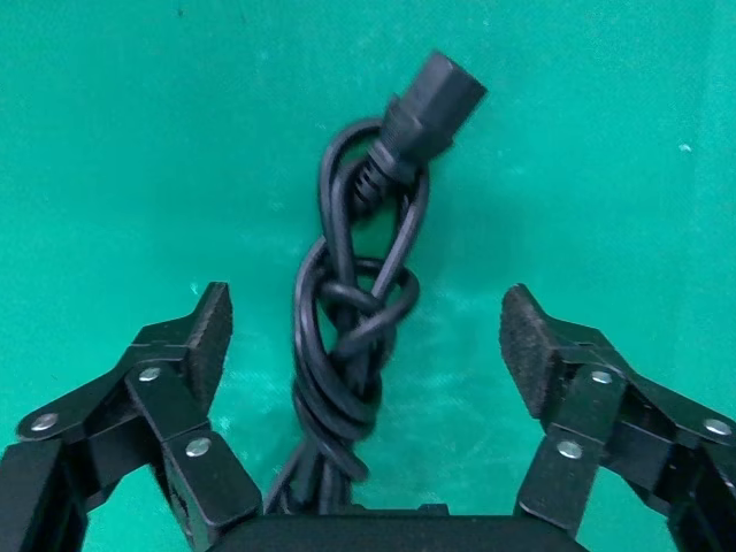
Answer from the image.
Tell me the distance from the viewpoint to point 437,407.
Roughly 21.3 cm from the viewpoint.
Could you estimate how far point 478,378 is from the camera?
I'd estimate 21.2 cm.
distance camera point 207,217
About 19.3 cm.
